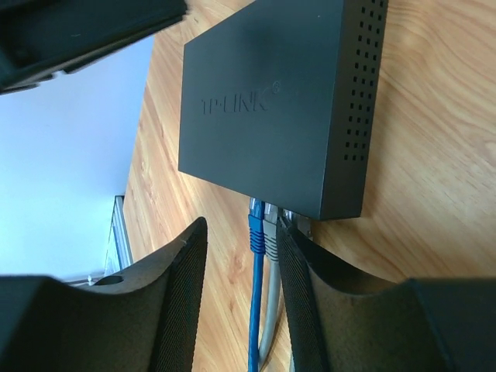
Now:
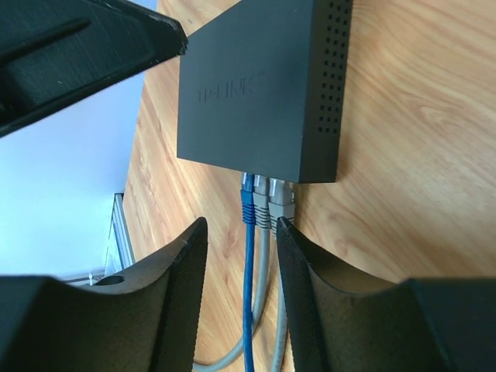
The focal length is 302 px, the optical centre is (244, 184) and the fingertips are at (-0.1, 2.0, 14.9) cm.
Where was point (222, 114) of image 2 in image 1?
[229, 130]
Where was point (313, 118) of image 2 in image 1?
[338, 144]
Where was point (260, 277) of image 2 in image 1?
[269, 312]
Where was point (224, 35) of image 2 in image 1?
[234, 40]
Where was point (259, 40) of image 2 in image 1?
[274, 48]
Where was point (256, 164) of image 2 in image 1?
[268, 191]
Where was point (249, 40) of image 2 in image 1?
[263, 48]
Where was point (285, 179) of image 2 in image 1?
[303, 214]
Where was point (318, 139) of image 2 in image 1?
[343, 168]
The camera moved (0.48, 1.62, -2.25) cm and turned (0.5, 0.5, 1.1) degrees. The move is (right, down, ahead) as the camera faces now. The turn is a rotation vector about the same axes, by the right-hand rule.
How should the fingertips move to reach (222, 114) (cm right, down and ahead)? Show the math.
Match in image 1: (229, 130)
Lens distortion: small
Corrected for the turn = (229, 130) rotated by (-0.5, -0.5, -1.1) degrees = (225, 133)
Parallax in y = 133 - 114 = 19 px
Pixels from centre = 133 - 184 = -51 px
Depth = (focal length * move down - pixels from centre * move ahead) / parallax = (302 * 1.62 - (-51) * (-2.25)) / 19 = (489.24 - 114.75) / 19 = 374.49 / 19 = 19.7 cm
Right of the camera = (x - centre x) * depth / focal length = (222 - 244) * 19.7 / 302 = -1.4 cm
Down from the camera = (y - centre y) * depth / focal length = (114 - 184) * 19.7 / 302 = -4.6 cm
Offset = (right, down, depth) - fingertips = (-1.4, -4.6, 19.7) - (-0.1, 2.0, 14.9) = (-1.3, -6.6, 4.8) cm
Between the fingers? no
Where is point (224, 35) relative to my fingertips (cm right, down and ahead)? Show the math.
Match in image 1: (234, 40)
Lens distortion: small
Corrected for the turn = (234, 40) rotated by (-0.5, -0.5, -1.1) degrees = (229, 43)
Parallax in y = 43 - 35 = 8 px, too small to triangulate
Estimated depth ~ 18.8 cm
Right of the camera = (x - centre x) * depth / focal length = (224 - 244) * 18.8 / 302 = -1.2 cm
Down from the camera = (y - centre y) * depth / focal length = (35 - 184) * 18.8 / 302 = -9.3 cm
Offset = (right, down, depth) - fingertips = (-1.2, -9.3, 18.8) - (-0.1, 2.0, 14.9) = (-1.1, -11.3, 3.9) cm
Between the fingers? no
